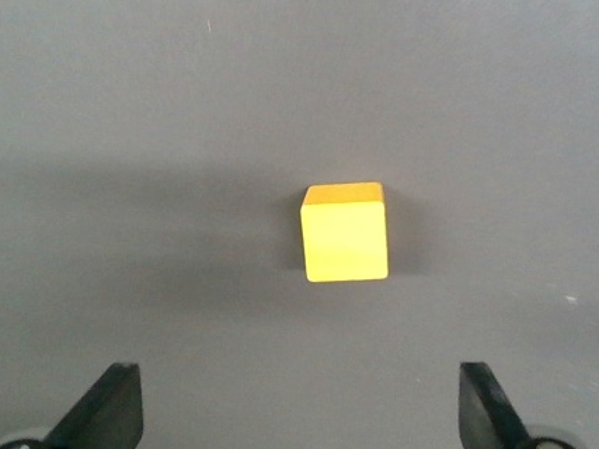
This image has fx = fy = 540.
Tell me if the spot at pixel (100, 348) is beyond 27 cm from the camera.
Yes
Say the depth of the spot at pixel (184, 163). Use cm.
Maybe 37.7 cm.
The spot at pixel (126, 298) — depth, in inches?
That's 16.3 in.
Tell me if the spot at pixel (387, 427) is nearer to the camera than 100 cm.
Yes
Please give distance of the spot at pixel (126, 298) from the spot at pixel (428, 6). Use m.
Approximately 0.295 m.
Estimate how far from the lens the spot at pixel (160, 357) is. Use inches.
Depth: 16.7 in.
